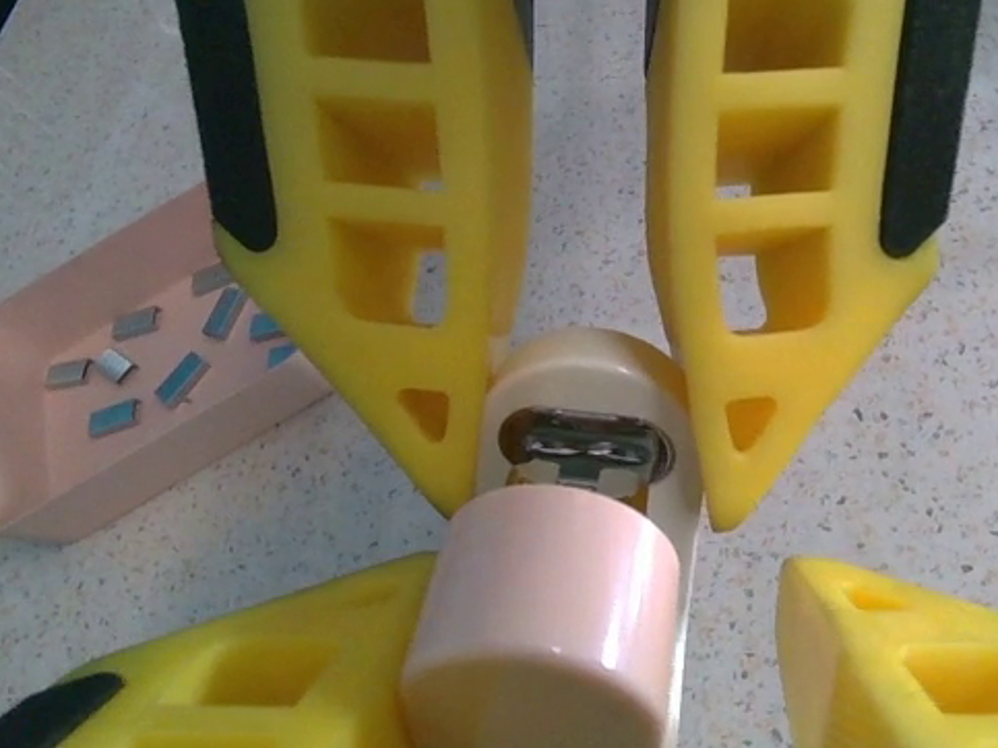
<question>Quick sanity check: is the staples at column 184, row 379 closer than 30 cm to the end effector tips?</question>
<answer>No</answer>
<question>Report fingertip-to-pink tray at column 32, row 472 range. (Unit: centimeters)</question>
<answer>The pink tray at column 32, row 472 lies roughly 41.4 cm from the fingertips.</answer>
